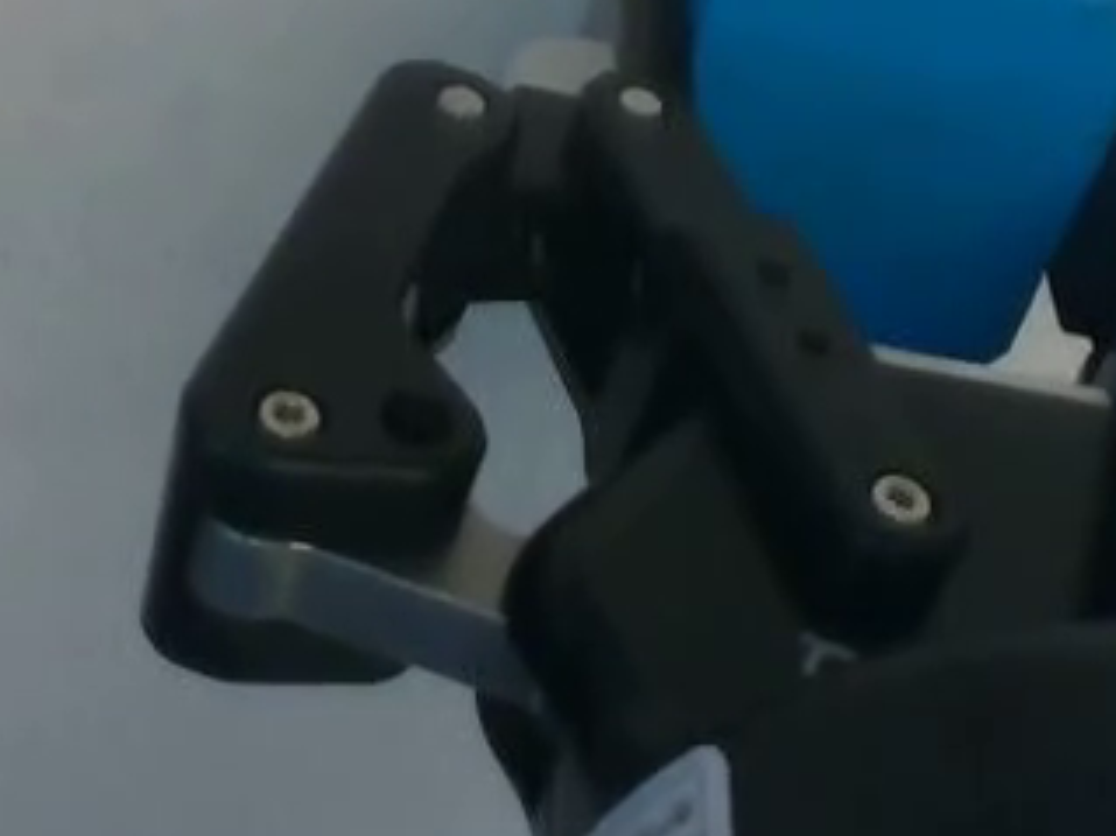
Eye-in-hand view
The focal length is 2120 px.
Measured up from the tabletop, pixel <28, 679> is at 0.0 in.
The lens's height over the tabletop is 12.9 in.
